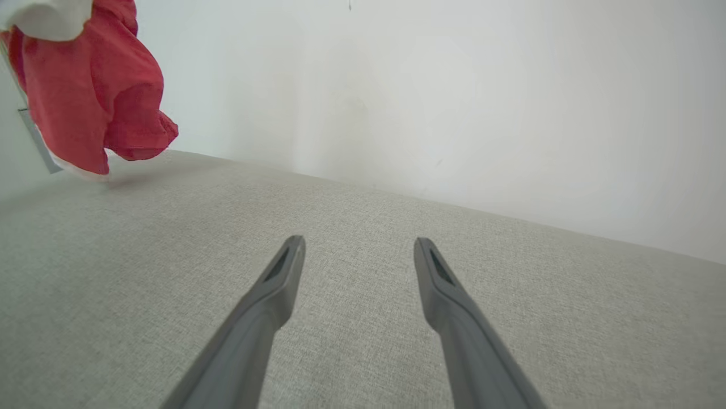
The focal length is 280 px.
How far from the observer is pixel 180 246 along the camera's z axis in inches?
9.79

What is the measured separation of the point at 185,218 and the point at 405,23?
1.348 feet

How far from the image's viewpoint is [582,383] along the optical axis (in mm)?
158

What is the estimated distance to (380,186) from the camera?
57.8 cm

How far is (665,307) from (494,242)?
0.14m

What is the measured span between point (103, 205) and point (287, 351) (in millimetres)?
307

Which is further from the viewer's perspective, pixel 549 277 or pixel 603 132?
pixel 603 132

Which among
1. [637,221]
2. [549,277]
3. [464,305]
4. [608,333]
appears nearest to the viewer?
[464,305]

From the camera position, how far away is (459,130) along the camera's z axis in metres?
0.47

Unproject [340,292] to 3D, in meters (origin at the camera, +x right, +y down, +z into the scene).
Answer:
(-0.015, 0.067, 0.209)

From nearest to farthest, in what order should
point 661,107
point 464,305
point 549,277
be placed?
point 464,305
point 549,277
point 661,107

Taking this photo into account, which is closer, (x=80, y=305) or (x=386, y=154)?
(x=80, y=305)

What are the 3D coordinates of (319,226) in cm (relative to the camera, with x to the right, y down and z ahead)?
(-4.1, 2.5, 28.4)

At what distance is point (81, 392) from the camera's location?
14.6 centimetres

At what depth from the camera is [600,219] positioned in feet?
1.48

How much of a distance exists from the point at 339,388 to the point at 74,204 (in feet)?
1.25

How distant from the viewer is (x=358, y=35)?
462 millimetres

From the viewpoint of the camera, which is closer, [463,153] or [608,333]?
[608,333]

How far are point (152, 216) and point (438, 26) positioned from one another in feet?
1.49

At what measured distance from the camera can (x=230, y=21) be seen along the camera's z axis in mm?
537

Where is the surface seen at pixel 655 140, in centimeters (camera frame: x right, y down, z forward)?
(41.8, -8.7, 37.6)

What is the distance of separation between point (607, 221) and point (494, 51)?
332 millimetres

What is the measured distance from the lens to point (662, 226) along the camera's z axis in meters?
0.42
